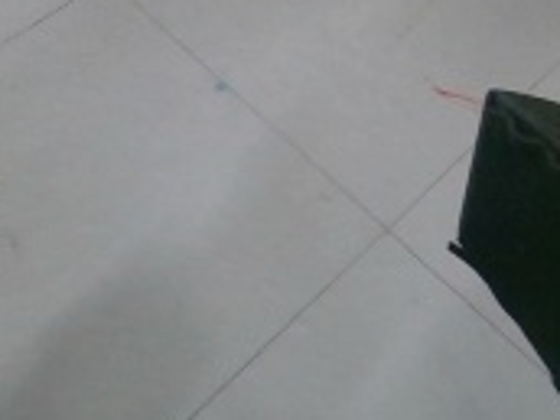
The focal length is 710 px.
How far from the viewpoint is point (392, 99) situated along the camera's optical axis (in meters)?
0.17

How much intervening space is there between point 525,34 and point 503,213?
10.3 cm

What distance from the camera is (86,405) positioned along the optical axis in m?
0.13

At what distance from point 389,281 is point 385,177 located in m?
0.03

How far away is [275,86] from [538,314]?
0.09 metres

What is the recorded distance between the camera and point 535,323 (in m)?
0.10

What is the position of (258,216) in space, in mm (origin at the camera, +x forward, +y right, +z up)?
(152, -5, -1)

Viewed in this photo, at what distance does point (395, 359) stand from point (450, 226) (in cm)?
3.4

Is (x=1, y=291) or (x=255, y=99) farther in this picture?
(x=255, y=99)

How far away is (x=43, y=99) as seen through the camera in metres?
0.15

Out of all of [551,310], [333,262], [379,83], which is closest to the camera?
[551,310]

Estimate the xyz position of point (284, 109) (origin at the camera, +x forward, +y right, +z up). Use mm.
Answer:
(166, 1, 23)

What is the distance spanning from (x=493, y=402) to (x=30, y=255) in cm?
9.5

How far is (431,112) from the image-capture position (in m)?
0.17

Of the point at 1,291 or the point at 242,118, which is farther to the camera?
the point at 242,118

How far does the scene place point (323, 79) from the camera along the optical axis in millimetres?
172

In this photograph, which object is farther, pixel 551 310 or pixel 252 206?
pixel 252 206

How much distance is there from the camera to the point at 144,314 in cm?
13.7

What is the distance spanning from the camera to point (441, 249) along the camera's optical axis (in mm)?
157

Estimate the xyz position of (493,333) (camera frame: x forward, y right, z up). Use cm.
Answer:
(15.0, 4.2, -2.5)

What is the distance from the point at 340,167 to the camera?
0.16 metres

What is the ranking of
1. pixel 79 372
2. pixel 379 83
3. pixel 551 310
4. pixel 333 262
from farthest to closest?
pixel 379 83, pixel 333 262, pixel 79 372, pixel 551 310

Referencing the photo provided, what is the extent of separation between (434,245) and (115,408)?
75 millimetres
